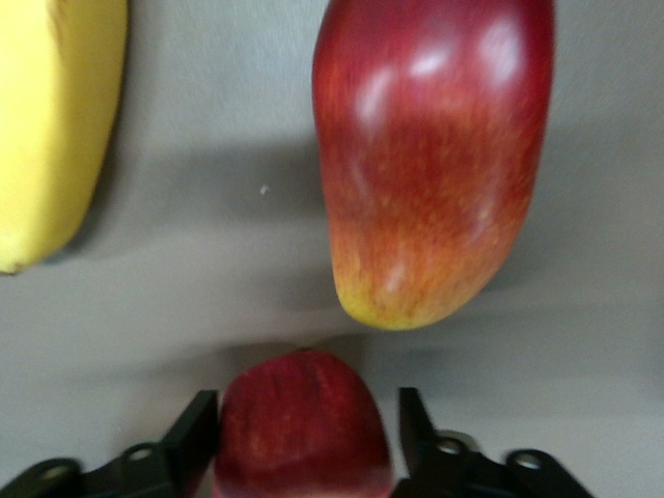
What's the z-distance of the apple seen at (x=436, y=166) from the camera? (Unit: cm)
9.5
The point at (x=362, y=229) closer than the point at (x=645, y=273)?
yes
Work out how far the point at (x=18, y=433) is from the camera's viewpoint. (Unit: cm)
20.3
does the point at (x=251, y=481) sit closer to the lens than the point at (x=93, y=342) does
yes
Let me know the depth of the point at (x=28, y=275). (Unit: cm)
16.9
